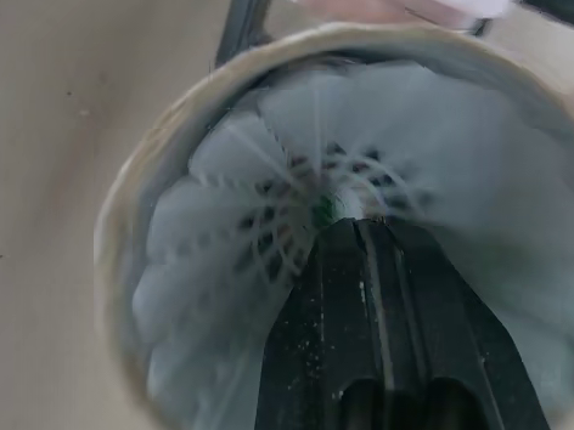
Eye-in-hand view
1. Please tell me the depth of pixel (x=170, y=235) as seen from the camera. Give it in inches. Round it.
The camera is 3 inches from pixel (x=170, y=235).
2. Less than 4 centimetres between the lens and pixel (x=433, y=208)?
No
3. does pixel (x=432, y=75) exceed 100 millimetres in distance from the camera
No
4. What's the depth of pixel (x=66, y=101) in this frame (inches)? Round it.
Roughly 7 inches.
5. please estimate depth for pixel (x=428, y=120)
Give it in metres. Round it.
The camera is 0.09 metres from pixel (x=428, y=120).
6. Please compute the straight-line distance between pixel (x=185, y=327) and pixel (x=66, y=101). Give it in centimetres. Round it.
Roughly 14 centimetres in a straight line.
